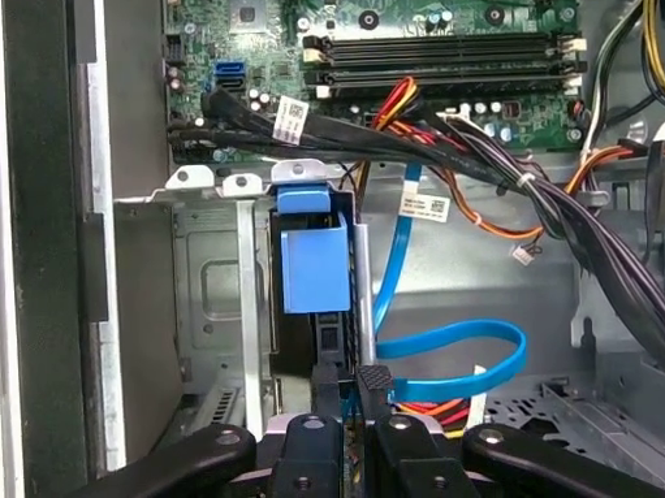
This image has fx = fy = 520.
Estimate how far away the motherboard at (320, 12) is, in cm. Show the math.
True size ≈ 24.2 cm
Edges: (164, 12), (577, 12)
Size in the image = 577 - 164 = 413 px
Distance = focal length * true size / size in the image = 520 * 24.2 / 413 = 30.5 cm
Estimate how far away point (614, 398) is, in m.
0.290
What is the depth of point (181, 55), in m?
0.293
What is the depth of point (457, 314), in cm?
32.0
